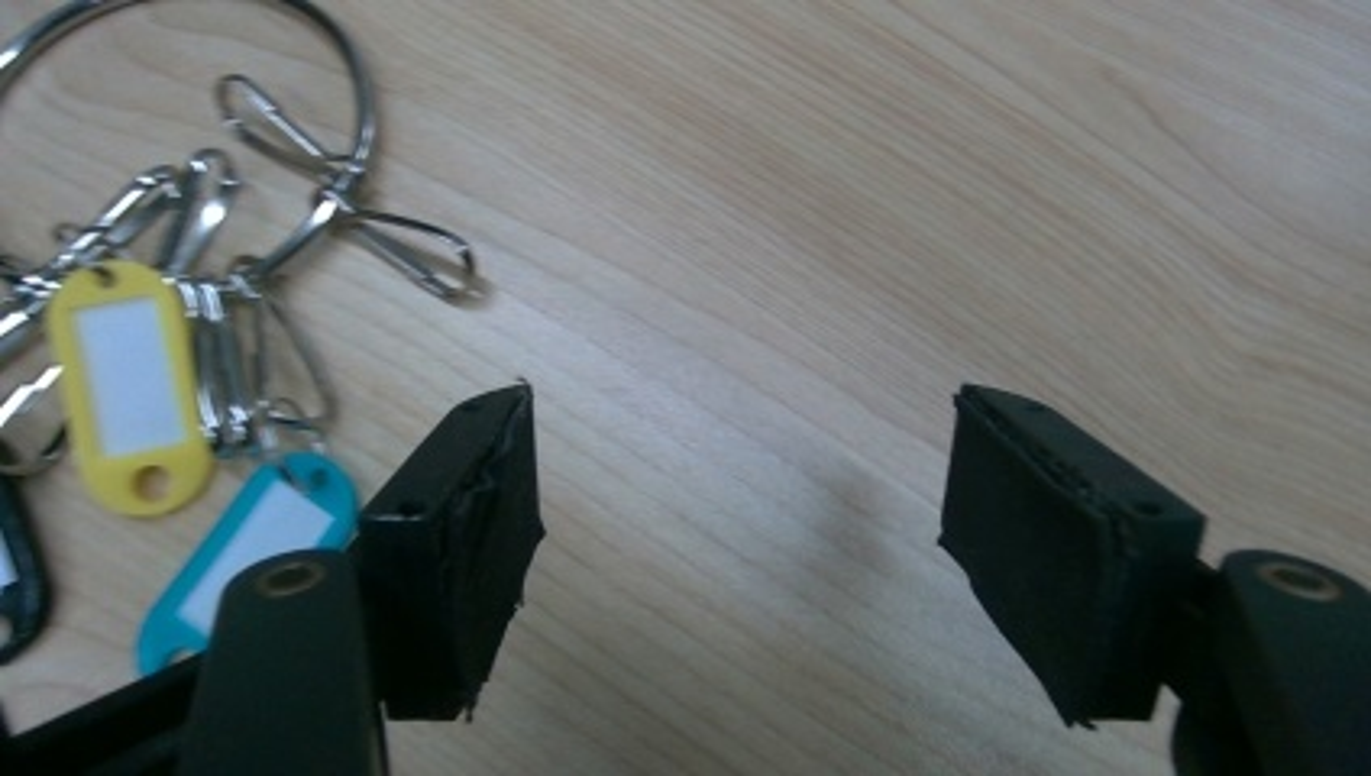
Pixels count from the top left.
Say the depth of the yellow key tag near column 118, row 318. In inches, please. Digits only.
Answer:
5.0
The yellow key tag near column 118, row 318 length? In inches, please. Digits only.
Answer:
1.8
How far does the blue key tag near column 292, row 509 lie from the point of view of this shot? In inches, please. Digits only.
Answer:
4.9
